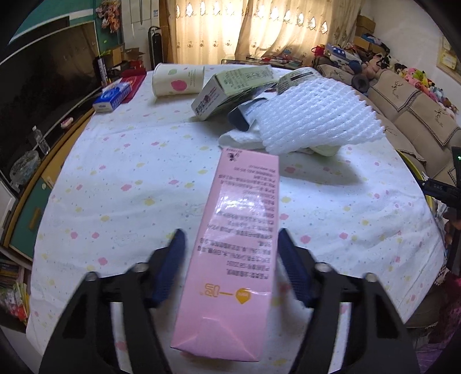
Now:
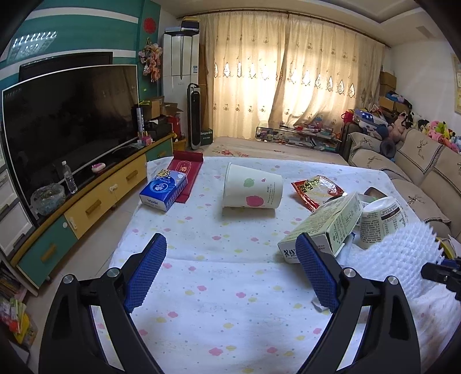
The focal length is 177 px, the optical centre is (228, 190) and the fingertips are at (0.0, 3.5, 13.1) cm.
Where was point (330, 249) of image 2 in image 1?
[221, 87]
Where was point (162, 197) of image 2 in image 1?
[109, 99]
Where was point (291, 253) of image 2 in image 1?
[200, 108]
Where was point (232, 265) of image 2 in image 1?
[154, 127]
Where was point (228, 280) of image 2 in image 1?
[147, 136]
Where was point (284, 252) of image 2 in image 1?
[196, 110]
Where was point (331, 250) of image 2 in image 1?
[223, 88]
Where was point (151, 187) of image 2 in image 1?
[101, 97]
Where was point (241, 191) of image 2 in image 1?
[166, 78]
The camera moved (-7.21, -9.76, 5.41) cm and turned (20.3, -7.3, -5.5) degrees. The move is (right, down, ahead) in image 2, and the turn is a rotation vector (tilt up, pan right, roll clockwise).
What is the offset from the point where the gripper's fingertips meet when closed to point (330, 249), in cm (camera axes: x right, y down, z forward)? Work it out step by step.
Same point in image 1: (221, 87)
Lens distortion: too large to triangulate
Estimated depth ≈ 13.6 cm
Right of the camera ≈ 9.3 cm
Down from the camera ≈ 5.4 cm
From the fingertips = (right, down, depth) - fingertips = (9.3, 5.4, 13.6) - (0.0, 3.5, 13.1) = (9.3, 1.9, 0.5) cm
Between the fingers? no
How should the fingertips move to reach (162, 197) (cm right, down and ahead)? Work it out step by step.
Same point in image 1: (109, 99)
Lens distortion: too large to triangulate
Estimated depth ≈ 25.4 cm
Right of the camera ≈ -9.9 cm
Down from the camera ≈ 1.1 cm
From the fingertips = (right, down, depth) - fingertips = (-9.9, 1.1, 25.4) - (0.0, 3.5, 13.1) = (-9.9, -2.4, 12.3) cm
Between the fingers? no
